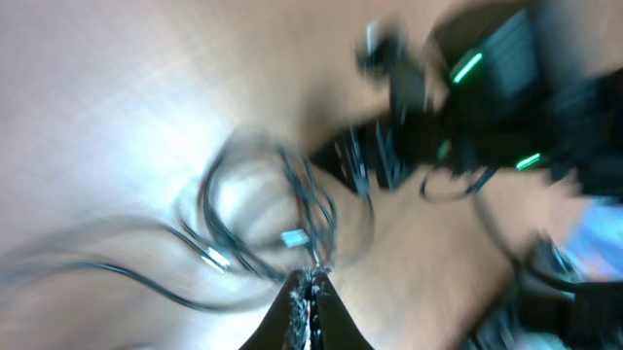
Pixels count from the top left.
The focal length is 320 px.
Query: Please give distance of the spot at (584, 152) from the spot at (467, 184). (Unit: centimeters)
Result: 33.6 cm
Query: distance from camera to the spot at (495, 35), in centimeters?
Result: 17.6 cm
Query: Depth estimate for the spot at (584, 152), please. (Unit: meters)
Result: 0.182 m
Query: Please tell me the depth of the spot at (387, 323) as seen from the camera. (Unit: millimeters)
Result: 396 mm
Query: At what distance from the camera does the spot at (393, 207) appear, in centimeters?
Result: 43.3 cm
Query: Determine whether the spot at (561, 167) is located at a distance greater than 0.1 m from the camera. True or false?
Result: true
